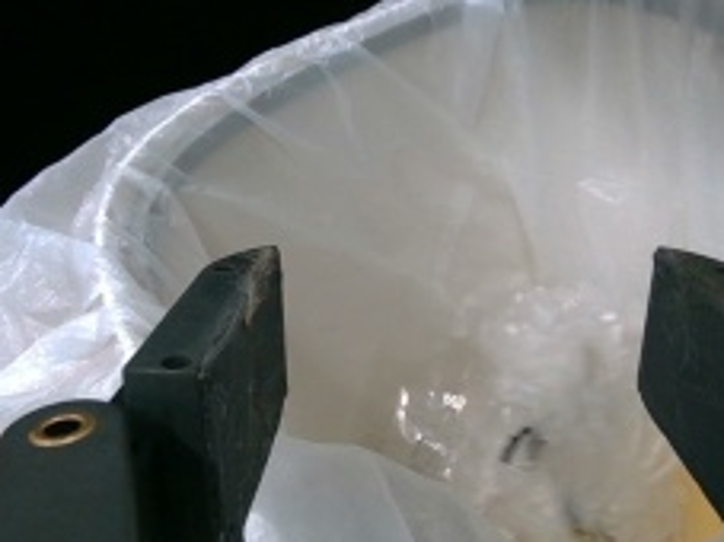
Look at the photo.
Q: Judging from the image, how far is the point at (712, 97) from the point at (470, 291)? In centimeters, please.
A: 12.2 cm.
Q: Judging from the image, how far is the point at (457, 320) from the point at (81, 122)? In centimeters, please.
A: 115.2 cm.
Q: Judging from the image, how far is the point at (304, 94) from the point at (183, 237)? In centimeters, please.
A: 6.2 cm.
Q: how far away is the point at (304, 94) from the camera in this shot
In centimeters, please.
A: 21.3 cm.
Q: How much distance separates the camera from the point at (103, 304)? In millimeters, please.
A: 142 mm.
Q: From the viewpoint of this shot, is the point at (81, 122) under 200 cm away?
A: Yes.
